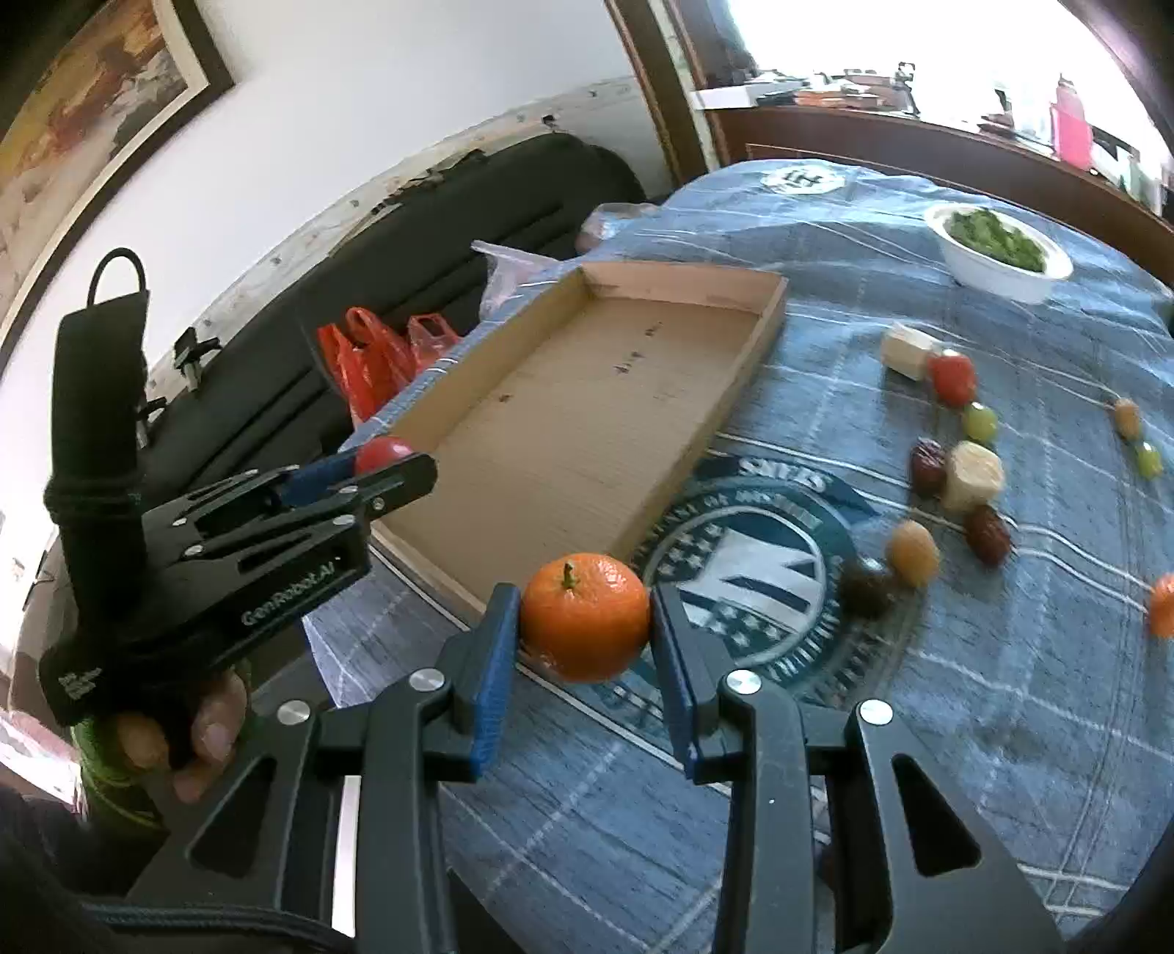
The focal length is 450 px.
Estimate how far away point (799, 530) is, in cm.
19.5
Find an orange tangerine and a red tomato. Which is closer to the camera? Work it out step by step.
Orange tangerine: pixel (584, 615), depth ≈ 10.0 cm
Red tomato: pixel (951, 379), depth ≈ 19.0 cm
Comparison: 10.0 < 19.0
Closer to the camera: orange tangerine
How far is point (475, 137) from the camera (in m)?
1.06
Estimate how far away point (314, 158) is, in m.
0.88
